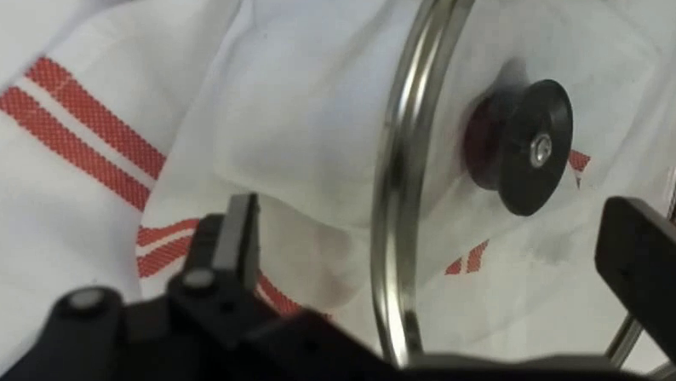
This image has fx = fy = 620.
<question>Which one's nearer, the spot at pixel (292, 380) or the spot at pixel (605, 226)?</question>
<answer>the spot at pixel (292, 380)</answer>
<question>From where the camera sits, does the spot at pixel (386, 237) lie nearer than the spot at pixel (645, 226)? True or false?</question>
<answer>false</answer>
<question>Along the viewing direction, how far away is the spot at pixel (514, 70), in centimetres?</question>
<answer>approx. 26.6 cm</answer>
